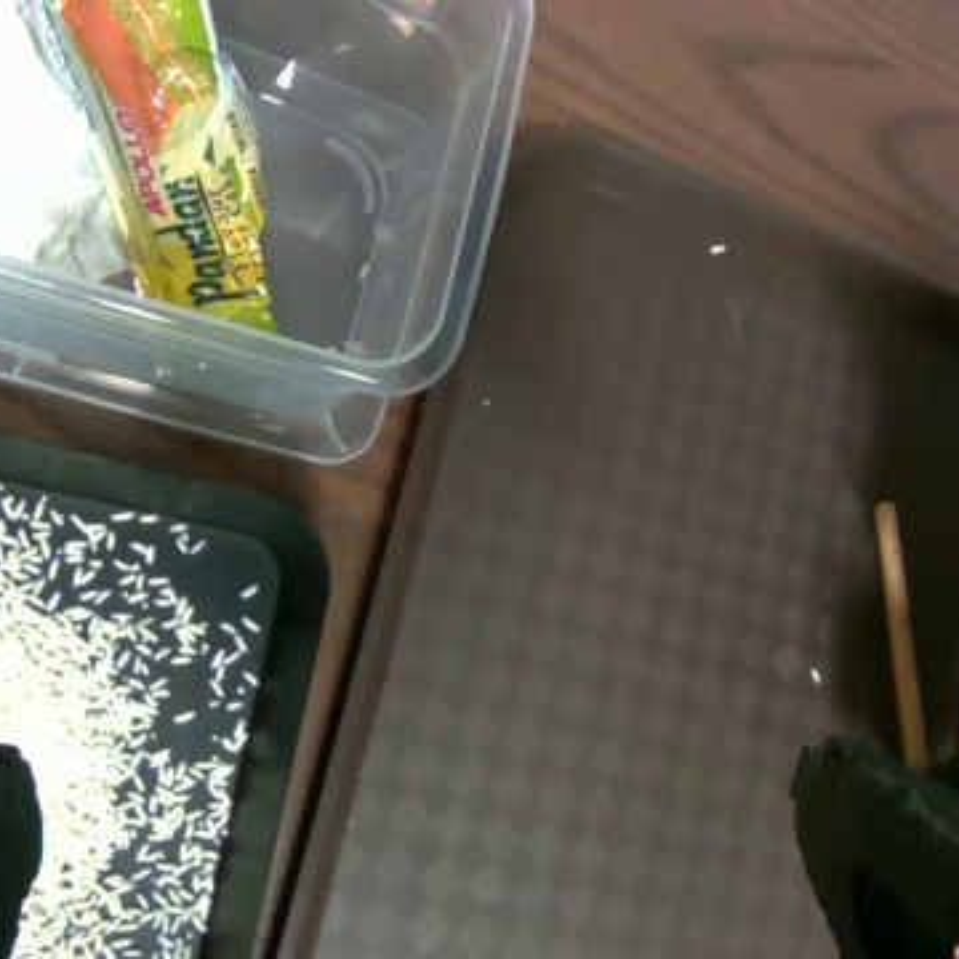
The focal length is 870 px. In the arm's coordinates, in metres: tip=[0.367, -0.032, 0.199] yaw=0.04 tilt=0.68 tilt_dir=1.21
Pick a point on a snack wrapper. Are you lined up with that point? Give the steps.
Snack wrapper: at (129, 51)
Going straight down, the gripper lands at: (223, 672)
Error right in the picture ≈ -0.041 m
Error up in the picture ≈ 0.184 m
Picture right, in the arm's axes = (cos(yaw), sin(yaw)) = (cos(0.04), sin(0.04)) = (0.999, 0.040)
Picture up, in the arm's axes = (-sin(yaw), cos(yaw)) = (-0.040, 0.999)
Move = error right × picture right + error up × picture up = -0.041 × (0.999, 0.040) + 0.184 × (-0.040, 0.999) = (-0.048, 0.182) m
Target = tip + move = (0.367, -0.032) + (-0.048, 0.182) = (0.319, 0.150) m
Distance to move = √((-0.048)² + 0.182²) = 0.188 m
Lined up (within 0.02 m)? 0.188 ≥ 0.02, so no
